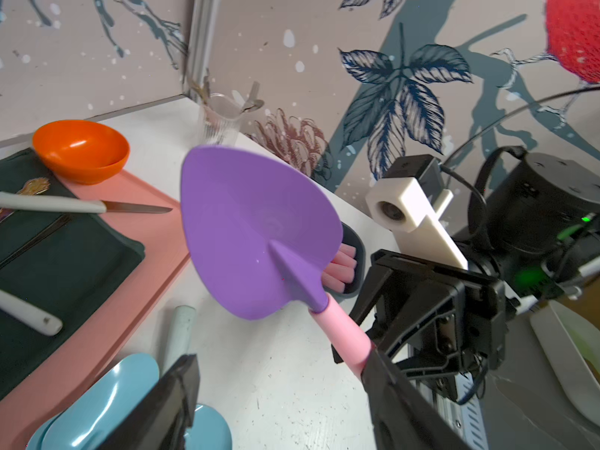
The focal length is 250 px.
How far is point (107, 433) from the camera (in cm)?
22.2
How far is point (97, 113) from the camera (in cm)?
54.7
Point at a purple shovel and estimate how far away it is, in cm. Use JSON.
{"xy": [261, 221], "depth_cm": 11.9}
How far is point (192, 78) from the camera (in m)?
0.732
